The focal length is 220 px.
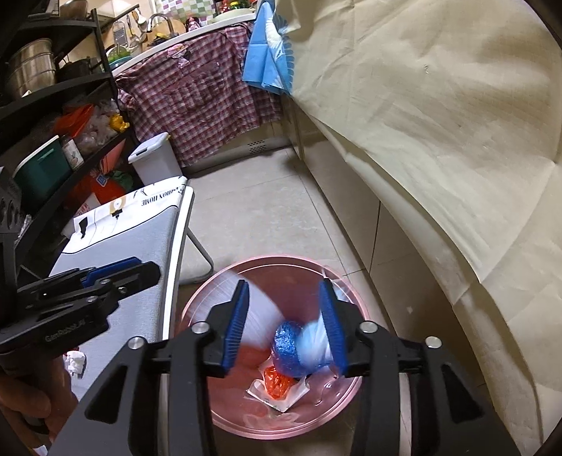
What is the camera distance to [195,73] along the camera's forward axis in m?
0.846

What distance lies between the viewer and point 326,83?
23.1cm

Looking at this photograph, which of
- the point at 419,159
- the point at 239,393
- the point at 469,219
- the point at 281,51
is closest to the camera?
the point at 469,219

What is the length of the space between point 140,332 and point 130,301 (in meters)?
0.064

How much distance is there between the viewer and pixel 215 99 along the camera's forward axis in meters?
0.964

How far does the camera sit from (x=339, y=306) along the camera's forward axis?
0.303ft

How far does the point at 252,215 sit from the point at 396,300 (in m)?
0.643

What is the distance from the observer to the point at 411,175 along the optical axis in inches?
5.01

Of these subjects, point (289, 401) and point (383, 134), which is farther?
point (289, 401)

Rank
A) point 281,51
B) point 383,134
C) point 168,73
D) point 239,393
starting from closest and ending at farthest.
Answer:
point 383,134 < point 239,393 < point 281,51 < point 168,73

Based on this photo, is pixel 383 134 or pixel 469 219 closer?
pixel 469 219

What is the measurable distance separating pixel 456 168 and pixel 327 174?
0.519m

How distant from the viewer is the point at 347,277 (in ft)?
1.930

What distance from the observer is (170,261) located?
1.006ft

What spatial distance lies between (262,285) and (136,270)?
0.234 meters

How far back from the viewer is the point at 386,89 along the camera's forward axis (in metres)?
0.130

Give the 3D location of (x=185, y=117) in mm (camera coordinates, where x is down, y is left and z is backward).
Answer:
(-574, 496, -983)

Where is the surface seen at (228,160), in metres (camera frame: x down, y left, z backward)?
(-0.395, 0.310, -1.242)

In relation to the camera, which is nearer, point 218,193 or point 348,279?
point 348,279

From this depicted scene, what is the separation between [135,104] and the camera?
84.7 cm

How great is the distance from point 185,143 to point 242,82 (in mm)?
441

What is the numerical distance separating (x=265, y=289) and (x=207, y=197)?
805 millimetres

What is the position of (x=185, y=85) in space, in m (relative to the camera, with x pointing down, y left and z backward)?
(-0.714, 0.479, -0.874)
